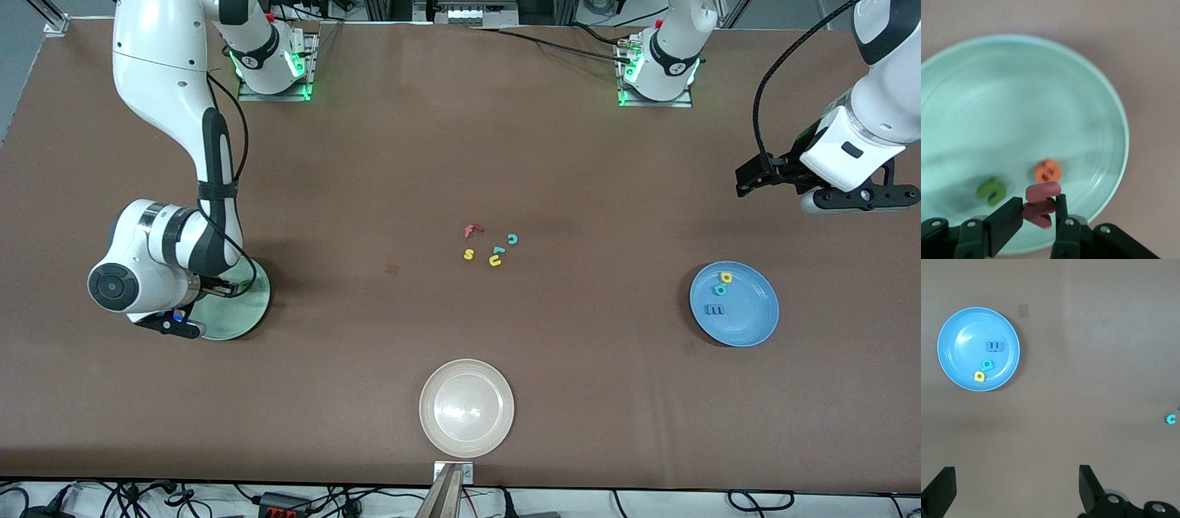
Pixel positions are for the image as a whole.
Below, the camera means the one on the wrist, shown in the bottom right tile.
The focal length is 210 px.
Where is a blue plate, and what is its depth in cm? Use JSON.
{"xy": [962, 361], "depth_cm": 52.2}
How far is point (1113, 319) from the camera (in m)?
0.500
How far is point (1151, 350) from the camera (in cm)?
51.1
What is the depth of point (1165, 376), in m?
0.522
